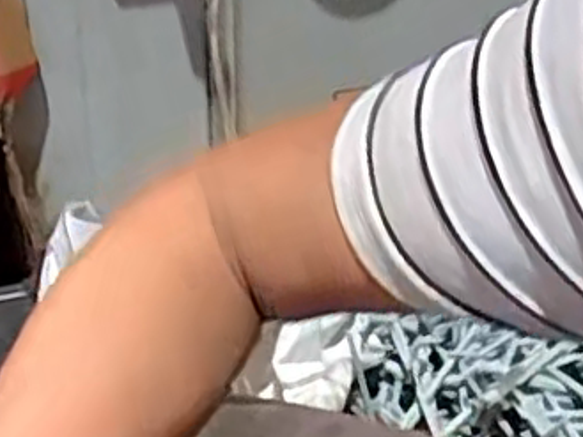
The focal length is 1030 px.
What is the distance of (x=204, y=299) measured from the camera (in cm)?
33.9

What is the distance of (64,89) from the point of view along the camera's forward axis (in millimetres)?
1022

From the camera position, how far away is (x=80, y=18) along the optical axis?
961mm

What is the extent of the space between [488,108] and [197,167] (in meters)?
0.121

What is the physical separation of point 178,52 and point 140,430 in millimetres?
751

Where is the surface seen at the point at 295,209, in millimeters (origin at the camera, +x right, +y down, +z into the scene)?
(1, -3, 351)

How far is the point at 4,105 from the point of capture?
0.892 metres

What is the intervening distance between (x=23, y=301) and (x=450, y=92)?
787 millimetres

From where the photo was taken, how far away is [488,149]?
0.937ft

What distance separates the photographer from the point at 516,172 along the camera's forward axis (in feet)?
0.923

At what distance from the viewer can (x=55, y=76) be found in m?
1.008

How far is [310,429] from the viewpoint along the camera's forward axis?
1.739 feet

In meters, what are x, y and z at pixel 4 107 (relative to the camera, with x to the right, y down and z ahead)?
(-0.256, -0.099, 0.893)

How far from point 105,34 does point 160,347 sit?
2.316ft

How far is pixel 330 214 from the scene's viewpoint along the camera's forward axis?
349 millimetres

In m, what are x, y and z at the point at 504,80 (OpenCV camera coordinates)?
(0.058, -0.038, 0.286)
